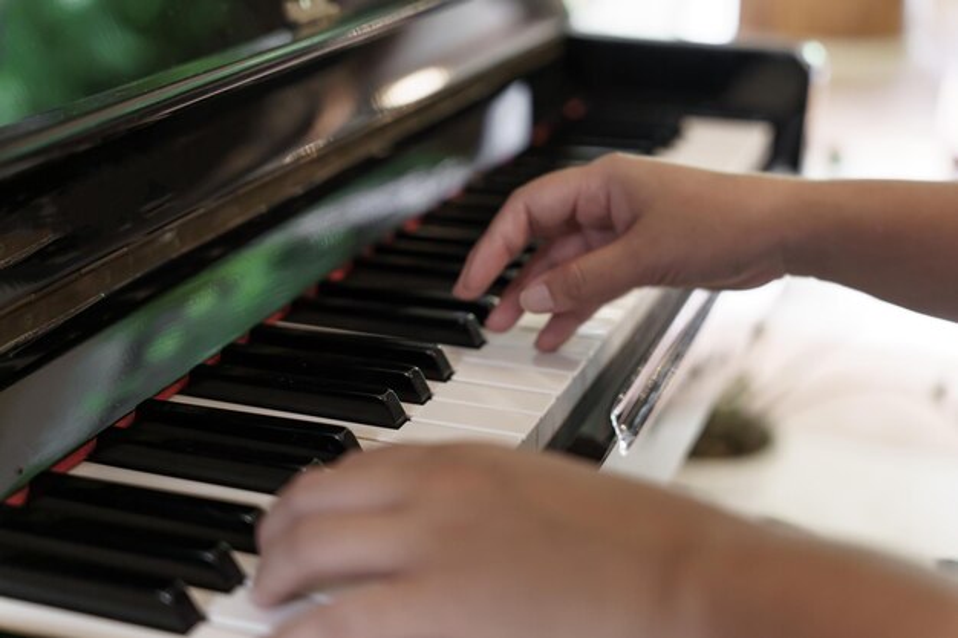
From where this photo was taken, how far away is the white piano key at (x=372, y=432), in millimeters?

760mm

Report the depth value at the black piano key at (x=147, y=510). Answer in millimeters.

693mm

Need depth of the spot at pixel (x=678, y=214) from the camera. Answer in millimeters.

850mm

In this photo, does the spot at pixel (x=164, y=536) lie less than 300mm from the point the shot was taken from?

no

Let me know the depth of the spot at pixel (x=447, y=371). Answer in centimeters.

81.6cm

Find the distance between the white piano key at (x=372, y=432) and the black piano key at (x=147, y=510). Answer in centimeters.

10.2cm

